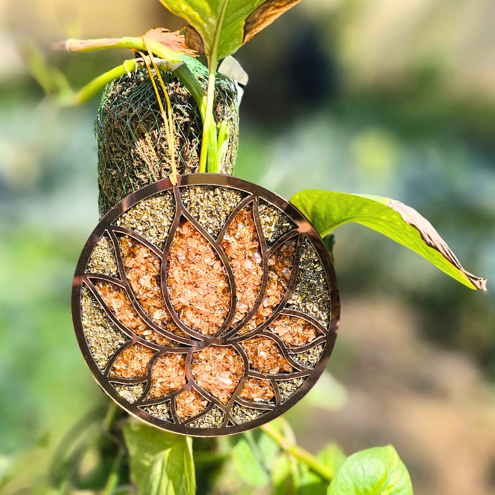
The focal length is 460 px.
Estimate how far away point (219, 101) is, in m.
0.182
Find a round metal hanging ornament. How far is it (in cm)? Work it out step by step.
Pixel: (205, 304)
Endpoints: (76, 270), (333, 340)
Apparent size = sqrt((333 - 76)**2 + (340 - 270)**2) = 266 px
Physical size ~ 9.7 cm
Distance = focal length * physical size / apparent size = 460 * 9.7 / 266 = 16.8 cm
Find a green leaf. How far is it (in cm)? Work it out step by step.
Pixel: (384, 224)
Endpoints: (298, 192), (485, 279)
Apparent size = sqrt((485 - 298)**2 + (279 - 192)**2) = 206 px
Physical size ~ 7.2 cm
Distance = focal length * physical size / apparent size = 460 * 7.2 / 206 = 16.1 cm
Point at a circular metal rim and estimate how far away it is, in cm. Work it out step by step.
Pixel: (253, 192)
Endpoints: (88, 238), (329, 357)
Apparent size = sqrt((329 - 88)**2 + (357 - 238)**2) = 269 px
Physical size ~ 9.7 cm
Distance = focal length * physical size / apparent size = 460 * 9.7 / 269 = 16.6 cm
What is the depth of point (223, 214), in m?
0.159
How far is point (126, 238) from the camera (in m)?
0.160
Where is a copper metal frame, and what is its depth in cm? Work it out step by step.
Pixel: (221, 334)
Endpoints: (110, 211), (300, 397)
Apparent size = sqrt((300 - 110)**2 + (397 - 211)**2) = 266 px
Physical size ~ 9.7 cm
Distance = focal length * physical size / apparent size = 460 * 9.7 / 266 = 16.8 cm
